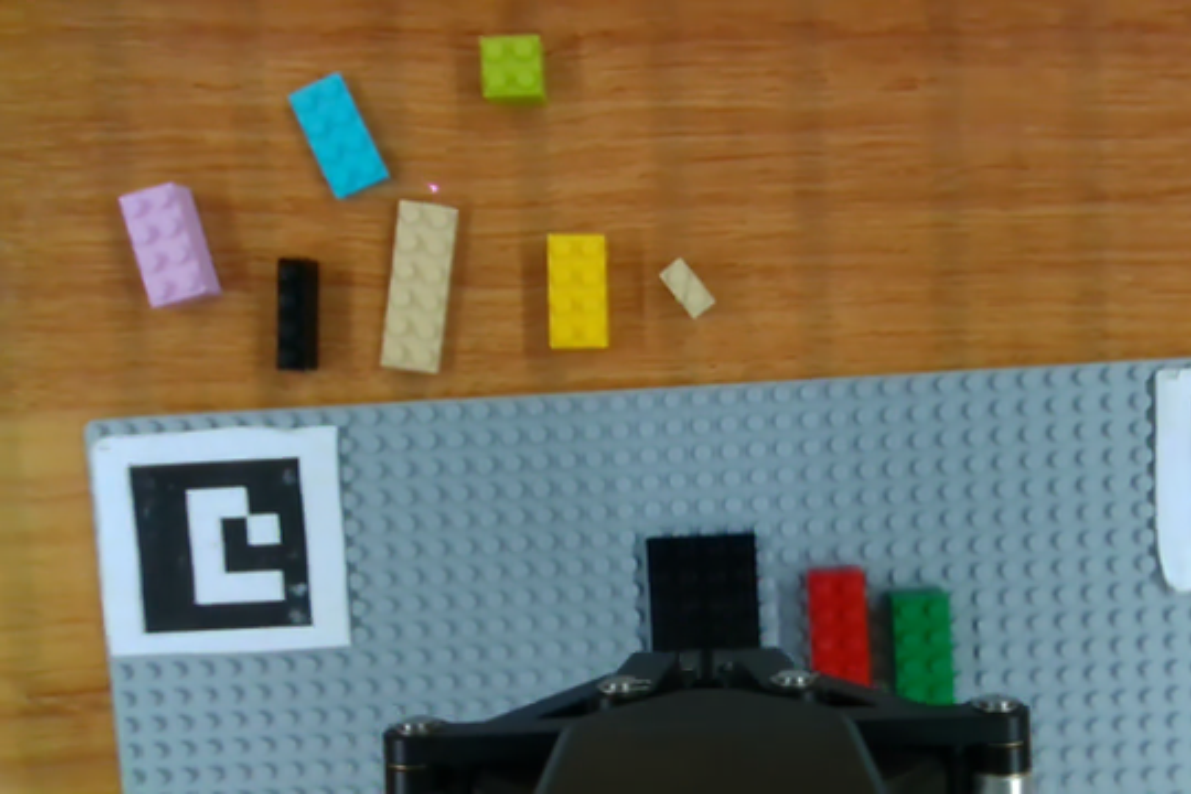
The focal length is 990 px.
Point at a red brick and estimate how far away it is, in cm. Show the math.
Location: (834, 625)
Edges: (810, 628), (867, 624)
Size in pixels = √((867 − 810)² + (628 − 624)²) = 57 px
Actual size ≈ 1.6 cm
Distance from the camera = focal length × actual size / size in pixels = 990 × 1.6 / 57 = 27.8 cm
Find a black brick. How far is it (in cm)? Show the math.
Location: (704, 594)
Edges: (650, 594), (758, 589)
Size in pixels = √((758 − 650)² + (594 − 589)²) = 108 px
Actual size ≈ 3.1 cm
Distance from the camera = focal length × actual size / size in pixels = 990 × 3.1 / 108 = 28.4 cm
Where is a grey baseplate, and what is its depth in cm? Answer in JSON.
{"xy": [660, 477], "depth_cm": 29.2}
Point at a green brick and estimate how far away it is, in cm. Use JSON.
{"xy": [923, 642], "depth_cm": 28.3}
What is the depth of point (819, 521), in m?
0.292
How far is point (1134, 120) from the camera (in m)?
0.286
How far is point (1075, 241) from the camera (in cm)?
28.8
